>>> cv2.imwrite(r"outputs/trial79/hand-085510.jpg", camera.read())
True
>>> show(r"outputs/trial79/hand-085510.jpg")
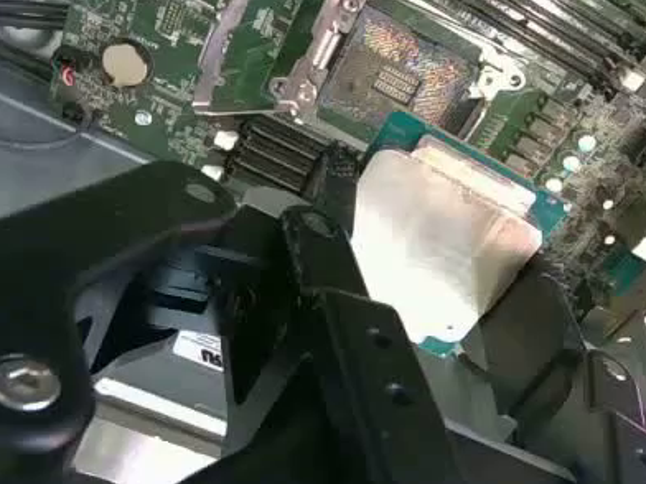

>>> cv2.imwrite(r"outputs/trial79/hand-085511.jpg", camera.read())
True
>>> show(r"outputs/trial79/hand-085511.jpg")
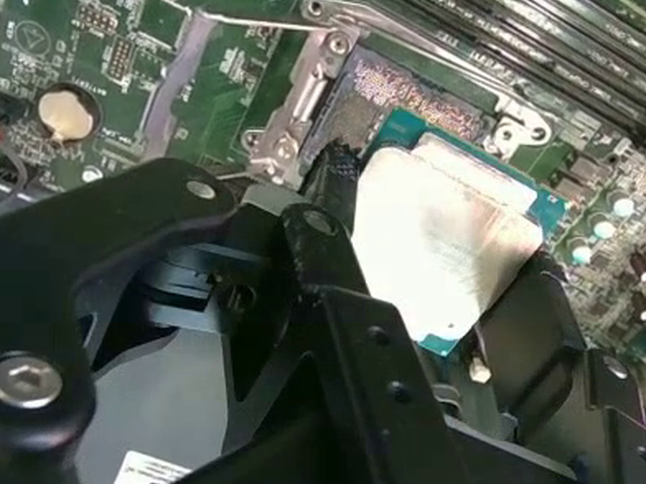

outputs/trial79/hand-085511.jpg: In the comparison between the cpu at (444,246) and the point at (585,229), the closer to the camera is the cpu at (444,246).
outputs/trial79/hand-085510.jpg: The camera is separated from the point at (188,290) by 10.4 centimeters.
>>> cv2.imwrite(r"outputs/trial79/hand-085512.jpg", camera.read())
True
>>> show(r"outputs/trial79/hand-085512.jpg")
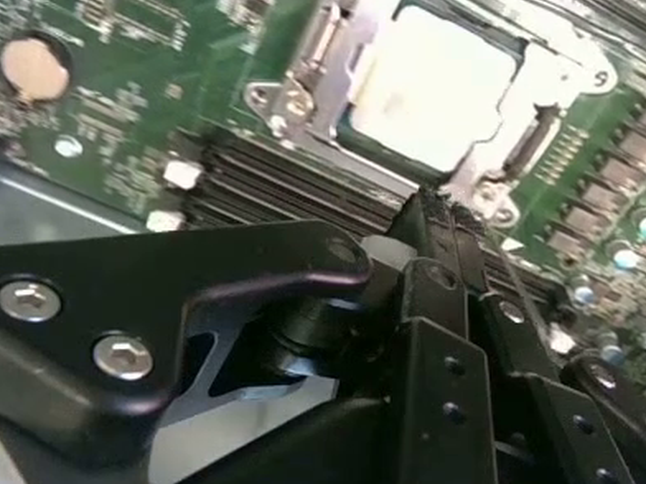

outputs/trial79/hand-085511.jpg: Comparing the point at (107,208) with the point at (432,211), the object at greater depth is the point at (432,211).
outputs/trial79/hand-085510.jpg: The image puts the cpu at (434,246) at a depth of 14.2 centimeters.
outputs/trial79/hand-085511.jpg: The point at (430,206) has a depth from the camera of 13.8 centimeters.
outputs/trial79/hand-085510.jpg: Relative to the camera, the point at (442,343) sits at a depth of 15.7 centimeters.
